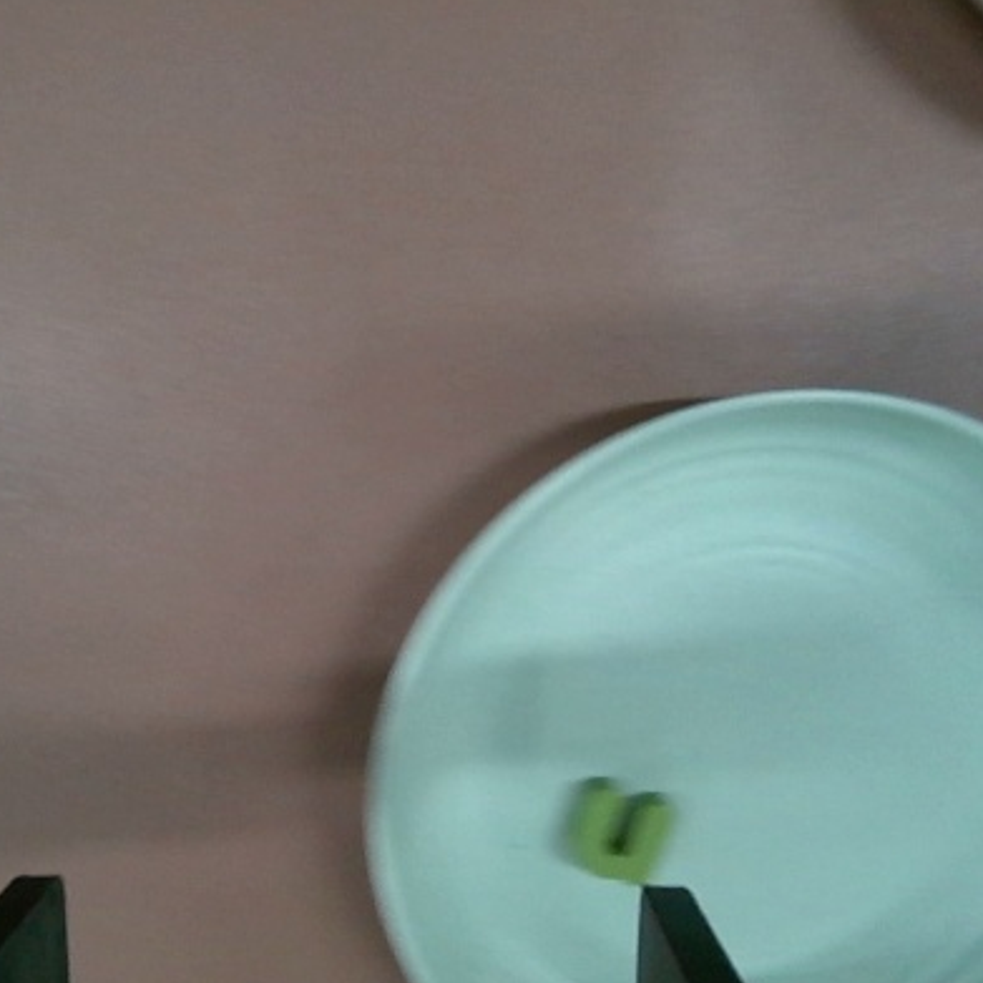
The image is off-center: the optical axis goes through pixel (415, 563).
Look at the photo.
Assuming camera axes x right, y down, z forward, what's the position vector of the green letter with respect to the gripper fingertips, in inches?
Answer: (2.5, 0.2, 3.4)
